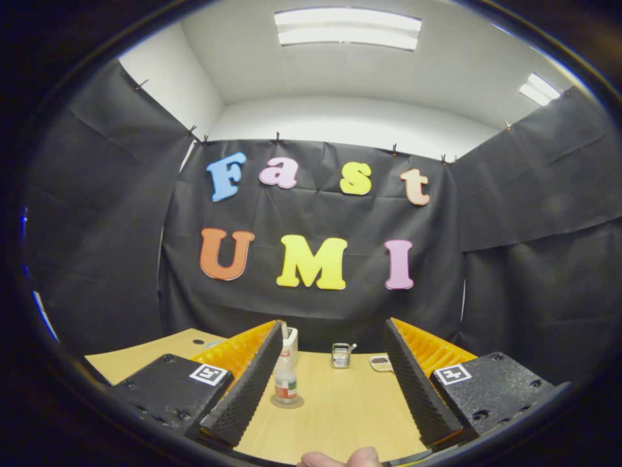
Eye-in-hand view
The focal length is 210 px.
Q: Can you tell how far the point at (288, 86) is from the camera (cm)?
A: Approximately 192.5 centimeters.
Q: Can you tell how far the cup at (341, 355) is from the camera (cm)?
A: Approximately 69.6 centimeters.
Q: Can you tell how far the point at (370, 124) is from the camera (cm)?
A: Approximately 170.5 centimeters.
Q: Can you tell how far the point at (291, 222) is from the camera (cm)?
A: Approximately 114.0 centimeters.
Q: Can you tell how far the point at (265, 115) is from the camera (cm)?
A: Approximately 190.9 centimeters.
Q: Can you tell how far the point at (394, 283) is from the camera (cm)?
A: Approximately 97.6 centimeters.
